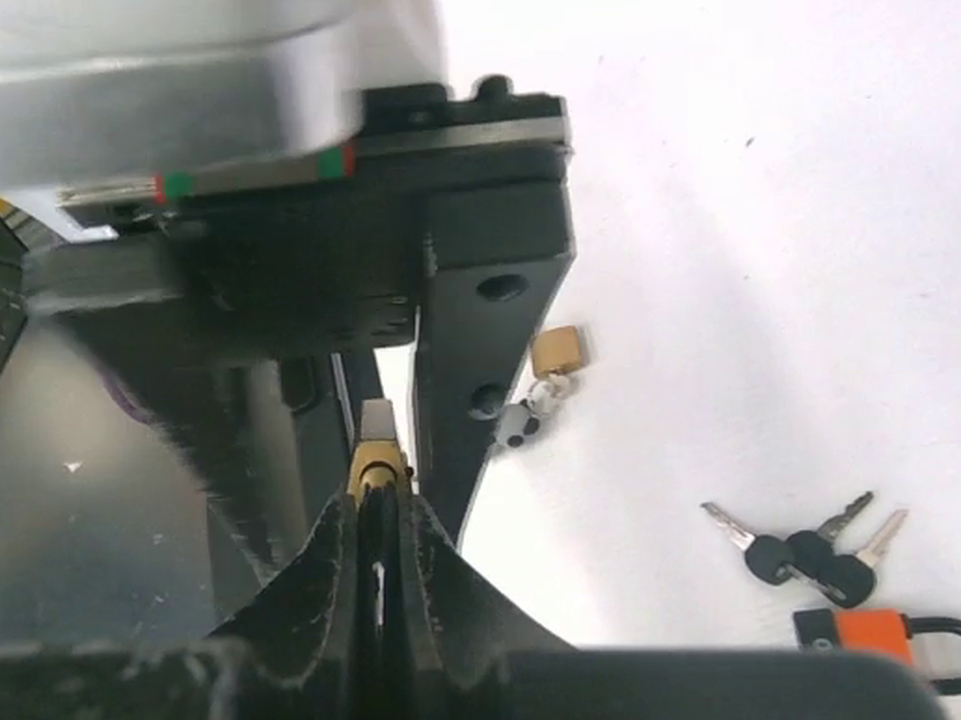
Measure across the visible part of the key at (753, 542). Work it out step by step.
Real size ≈ 5.0 cm
Edges: (713, 502), (788, 577)
Apparent size = √((788 − 713)² + (577 − 502)²) = 106 px
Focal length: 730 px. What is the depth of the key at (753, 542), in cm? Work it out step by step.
Distance = focal length × real size / apparent size = 730 × 5.0 / 106 = 34.4 cm
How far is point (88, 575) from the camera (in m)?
0.60
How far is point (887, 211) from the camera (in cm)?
37.8
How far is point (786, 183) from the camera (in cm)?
40.9
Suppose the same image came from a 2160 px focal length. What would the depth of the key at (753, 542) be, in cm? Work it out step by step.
Distance = focal length × real size / apparent size = 2160 × 5.0 / 106 = 101.9 cm
